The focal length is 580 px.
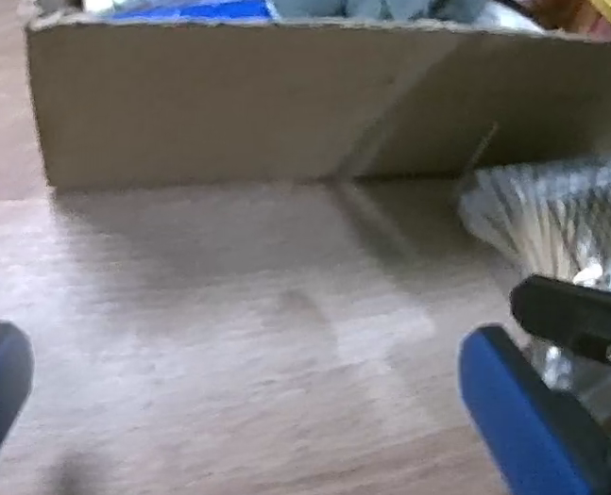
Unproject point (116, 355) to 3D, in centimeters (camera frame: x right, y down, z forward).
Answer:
(-4.9, 2.9, 14.5)

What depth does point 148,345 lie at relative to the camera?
14.9cm

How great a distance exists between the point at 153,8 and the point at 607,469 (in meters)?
0.188

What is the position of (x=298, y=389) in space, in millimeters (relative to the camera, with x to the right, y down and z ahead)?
(-1, 38, 151)

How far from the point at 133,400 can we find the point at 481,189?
126 mm

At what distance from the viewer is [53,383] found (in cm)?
13.6

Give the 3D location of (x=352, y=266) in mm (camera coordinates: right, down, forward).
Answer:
(14, 6, 176)

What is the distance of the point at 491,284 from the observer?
0.184 m

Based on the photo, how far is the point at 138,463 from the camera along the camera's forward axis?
131mm

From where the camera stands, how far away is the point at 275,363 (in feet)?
0.506

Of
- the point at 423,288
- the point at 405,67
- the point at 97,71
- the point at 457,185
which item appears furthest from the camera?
the point at 457,185

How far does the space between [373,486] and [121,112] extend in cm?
11.7

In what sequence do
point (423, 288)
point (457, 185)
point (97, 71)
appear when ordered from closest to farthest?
point (97, 71) → point (423, 288) → point (457, 185)

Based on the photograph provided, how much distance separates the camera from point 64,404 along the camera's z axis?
0.134 metres

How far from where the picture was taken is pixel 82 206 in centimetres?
16.7

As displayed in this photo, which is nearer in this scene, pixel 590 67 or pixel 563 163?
pixel 590 67

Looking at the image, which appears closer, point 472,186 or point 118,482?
point 118,482

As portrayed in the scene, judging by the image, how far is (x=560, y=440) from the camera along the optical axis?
81mm

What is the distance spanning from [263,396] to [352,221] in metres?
0.066

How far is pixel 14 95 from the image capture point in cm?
18.5

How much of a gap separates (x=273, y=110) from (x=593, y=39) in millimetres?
101
